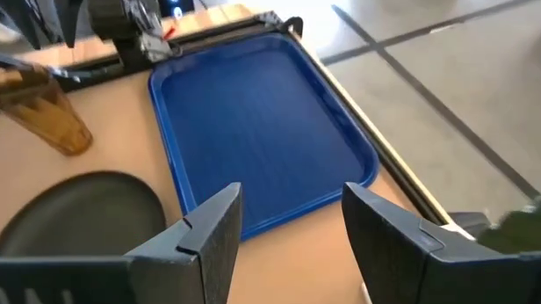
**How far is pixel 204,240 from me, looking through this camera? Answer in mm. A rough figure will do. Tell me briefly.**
Looks like 64 millimeters.

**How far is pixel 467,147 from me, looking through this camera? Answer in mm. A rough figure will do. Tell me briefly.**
Looks like 1657 millimeters.

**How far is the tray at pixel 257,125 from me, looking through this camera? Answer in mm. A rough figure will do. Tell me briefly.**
Looks like 589 millimeters.

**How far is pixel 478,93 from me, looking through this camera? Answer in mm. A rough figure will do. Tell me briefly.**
Looks like 1890 millimeters.

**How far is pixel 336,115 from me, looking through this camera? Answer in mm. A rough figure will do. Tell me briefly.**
Looks like 595 millimeters.

